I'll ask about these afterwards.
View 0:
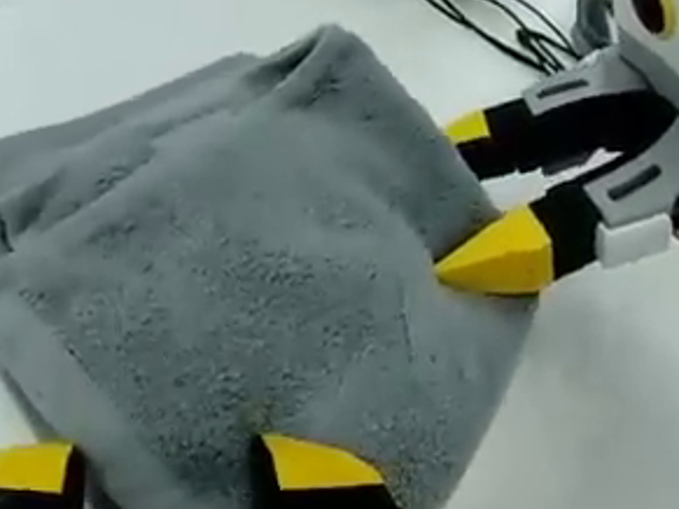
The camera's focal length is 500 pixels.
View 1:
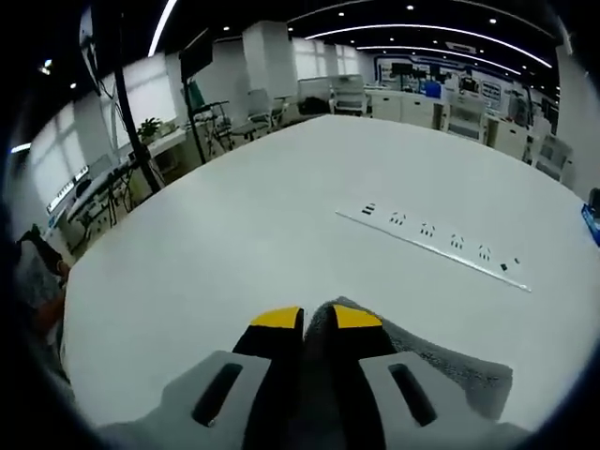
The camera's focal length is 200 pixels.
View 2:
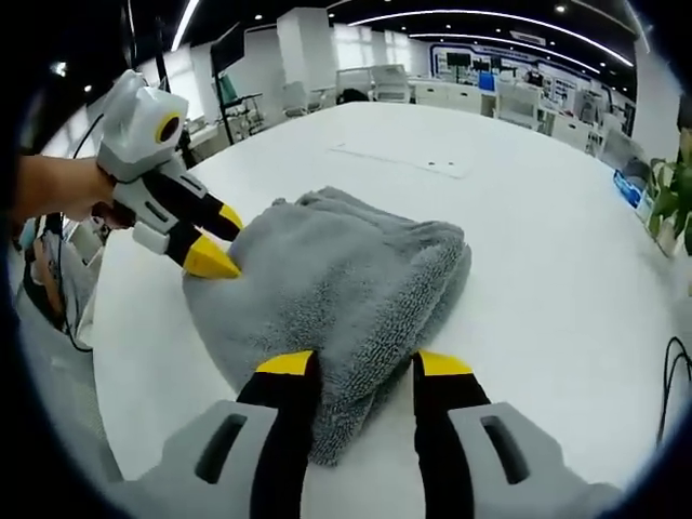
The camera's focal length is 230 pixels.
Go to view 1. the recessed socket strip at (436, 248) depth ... 198 millimetres.
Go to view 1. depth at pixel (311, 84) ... 2201 millimetres.
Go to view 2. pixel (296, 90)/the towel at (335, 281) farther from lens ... Pixel (296, 90).
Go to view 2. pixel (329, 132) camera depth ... 540 millimetres.
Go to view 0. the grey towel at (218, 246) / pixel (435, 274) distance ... 84 millimetres.
